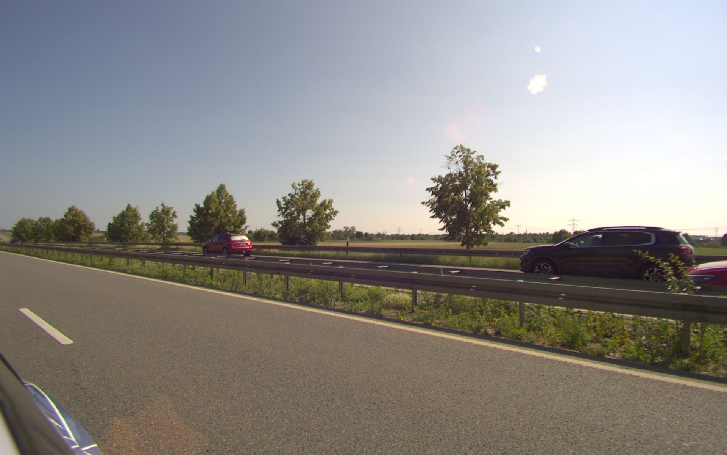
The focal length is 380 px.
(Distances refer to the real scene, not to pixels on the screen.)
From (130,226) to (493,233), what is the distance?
2355 inches

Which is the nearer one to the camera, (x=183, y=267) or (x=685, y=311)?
(x=685, y=311)

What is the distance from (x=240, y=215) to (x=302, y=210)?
14.4 m

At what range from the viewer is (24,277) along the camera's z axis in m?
13.5

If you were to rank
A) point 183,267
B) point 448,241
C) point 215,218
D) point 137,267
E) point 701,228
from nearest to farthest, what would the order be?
point 701,228
point 183,267
point 137,267
point 448,241
point 215,218

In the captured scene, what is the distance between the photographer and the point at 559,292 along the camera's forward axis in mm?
5357

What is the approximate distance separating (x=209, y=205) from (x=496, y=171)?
3004cm

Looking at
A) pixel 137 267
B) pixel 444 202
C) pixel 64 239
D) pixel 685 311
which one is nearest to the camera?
pixel 685 311

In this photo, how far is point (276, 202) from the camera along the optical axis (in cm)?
3186

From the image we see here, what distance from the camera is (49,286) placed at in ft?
36.0

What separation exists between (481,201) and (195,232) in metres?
31.9

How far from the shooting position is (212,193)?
134ft

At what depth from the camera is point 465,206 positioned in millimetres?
21131

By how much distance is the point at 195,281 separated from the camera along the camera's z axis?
39.5 ft

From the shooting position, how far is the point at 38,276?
1377cm

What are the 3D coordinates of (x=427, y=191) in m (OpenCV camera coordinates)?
(4.00, -1.94, 21.75)

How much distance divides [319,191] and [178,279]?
20.9 metres

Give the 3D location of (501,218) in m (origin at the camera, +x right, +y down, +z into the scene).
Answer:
(7.93, -0.42, 20.81)

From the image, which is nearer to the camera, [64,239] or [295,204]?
[295,204]

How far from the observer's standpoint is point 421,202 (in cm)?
2373

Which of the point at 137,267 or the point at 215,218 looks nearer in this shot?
the point at 137,267

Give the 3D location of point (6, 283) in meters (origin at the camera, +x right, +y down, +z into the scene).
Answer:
(-10.86, 1.73, 11.69)

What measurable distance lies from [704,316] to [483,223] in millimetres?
17151
